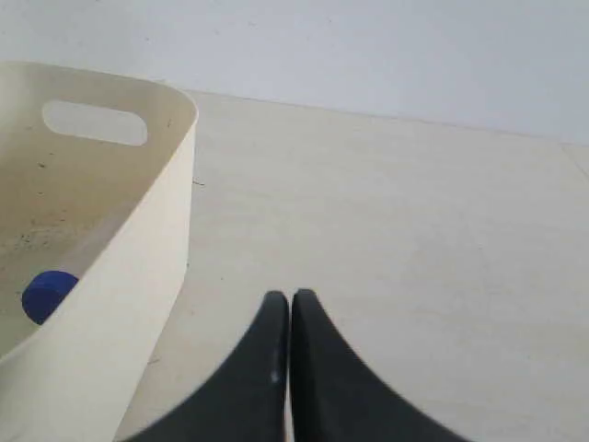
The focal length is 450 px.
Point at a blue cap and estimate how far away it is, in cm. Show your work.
Position in the image: (48, 294)
Endpoints: (26, 315), (62, 271)
Apparent size = √((62 - 26)² + (315 - 271)²) = 57 px
Physical size ≈ 3.3 cm
Depth = focal length × physical size / apparent size = 450 × 3.3 / 57 = 26.1 cm
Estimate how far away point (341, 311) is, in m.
0.349
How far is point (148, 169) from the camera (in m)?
0.350
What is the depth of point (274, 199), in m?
0.463
